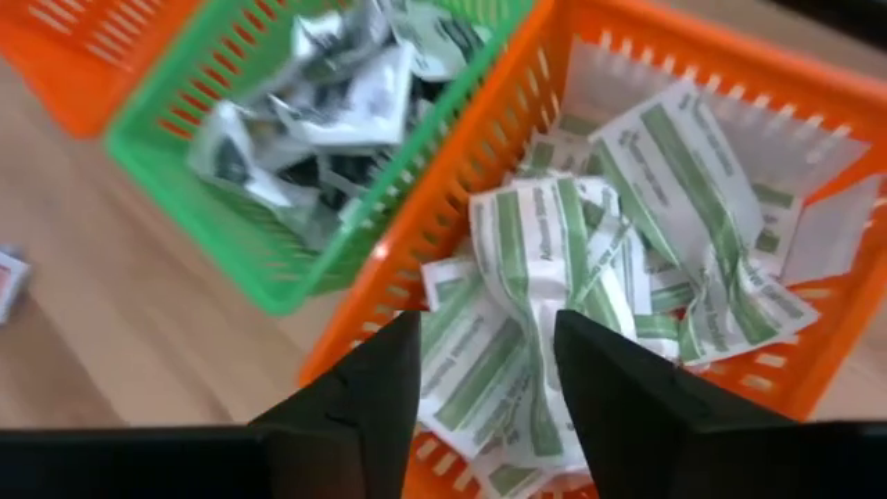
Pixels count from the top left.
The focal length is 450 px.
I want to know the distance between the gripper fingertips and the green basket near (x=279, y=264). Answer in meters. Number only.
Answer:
0.090
